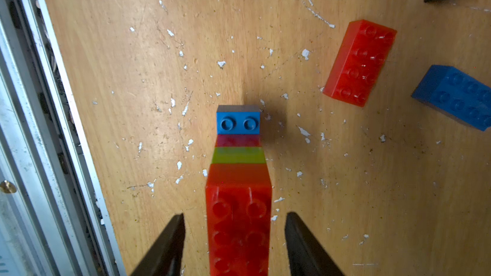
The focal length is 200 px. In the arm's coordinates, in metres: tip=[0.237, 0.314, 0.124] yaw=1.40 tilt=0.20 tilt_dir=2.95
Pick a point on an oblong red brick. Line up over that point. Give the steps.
Oblong red brick: at (238, 212)
Spot straight below the gripper: (230, 225)
Gap right in the picture ~ 0.004 m
Gap up in the picture ~ 0.008 m
Picture right, in the arm's axes = (cos(yaw), sin(yaw)) = (cos(1.40), sin(1.40)) = (0.170, 0.985)
Picture up, in the arm's axes = (-sin(yaw), cos(yaw)) = (-0.985, 0.170)
Move = gap right * picture right + gap up * picture up = 0.004 * (0.170, 0.985) + 0.008 * (-0.985, 0.170) = (-0.007, 0.005) m
Target = tip + move = (0.237, 0.314) + (-0.007, 0.005) = (0.230, 0.319) m
Distance to move = sqrt((-0.007)**2 + 0.005**2) = 0.009 m
Lined up already (within 0.02 m)? 0.009 < 0.02, so yes
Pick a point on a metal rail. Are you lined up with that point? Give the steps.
Metal rail: at (32, 88)
Spot straight below the gripper: (230, 225)
Gap right in the picture ~ -0.208 m
Gap up in the picture ~ 0.039 m
Picture right, in the arm's axes = (cos(yaw), sin(yaw)) = (cos(1.40), sin(1.40)) = (0.170, 0.985)
Picture up, in the arm's axes = (-sin(yaw), cos(yaw)) = (-0.985, 0.170)
Move = gap right * picture right + gap up * picture up = -0.208 * (0.170, 0.985) + 0.039 * (-0.985, 0.170) = (-0.074, -0.198) m
Target = tip + move = (0.237, 0.314) + (-0.074, -0.198) = (0.163, 0.116) m
Distance to move = sqrt((-0.074)**2 + (-0.198)**2) = 0.211 m
Lined up (within 0.02 m)? 0.211 >= 0.02, so no
